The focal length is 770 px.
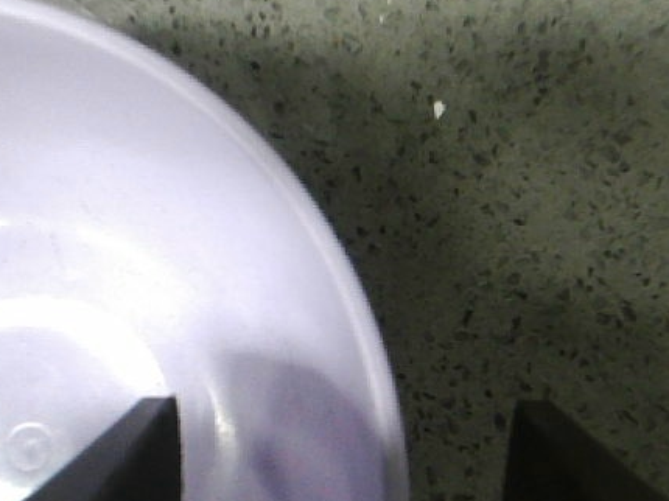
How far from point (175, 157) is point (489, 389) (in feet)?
0.263

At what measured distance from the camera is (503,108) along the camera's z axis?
166mm

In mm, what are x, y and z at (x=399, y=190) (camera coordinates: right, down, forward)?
(14, -13, 164)

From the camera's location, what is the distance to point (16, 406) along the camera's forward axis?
0.152m

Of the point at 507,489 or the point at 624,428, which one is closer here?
the point at 507,489

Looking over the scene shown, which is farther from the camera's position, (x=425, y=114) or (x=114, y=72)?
(x=425, y=114)

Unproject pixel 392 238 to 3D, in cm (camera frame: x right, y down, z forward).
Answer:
(1.2, -0.2, 16.2)

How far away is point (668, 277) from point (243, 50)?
0.102 metres

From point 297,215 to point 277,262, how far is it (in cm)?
1.2

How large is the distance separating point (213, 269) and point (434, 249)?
0.051m

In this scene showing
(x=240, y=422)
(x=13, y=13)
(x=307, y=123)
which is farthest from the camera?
(x=307, y=123)

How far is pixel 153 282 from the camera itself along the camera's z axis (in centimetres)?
14.5

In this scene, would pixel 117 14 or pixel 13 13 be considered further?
pixel 117 14

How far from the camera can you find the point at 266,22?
0.552 feet

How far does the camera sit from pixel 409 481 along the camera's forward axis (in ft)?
0.512

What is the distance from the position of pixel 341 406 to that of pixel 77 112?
6.1cm

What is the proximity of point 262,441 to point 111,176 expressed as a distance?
5.3 cm

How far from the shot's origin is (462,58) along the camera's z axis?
167 millimetres

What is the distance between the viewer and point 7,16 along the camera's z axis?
4.39 inches

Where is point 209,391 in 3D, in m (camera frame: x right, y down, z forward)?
(-0.024, 0.027, 0.146)

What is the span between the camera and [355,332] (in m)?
0.103

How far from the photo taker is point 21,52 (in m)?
0.113

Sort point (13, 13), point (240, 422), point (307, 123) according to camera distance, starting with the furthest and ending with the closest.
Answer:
point (307, 123)
point (240, 422)
point (13, 13)
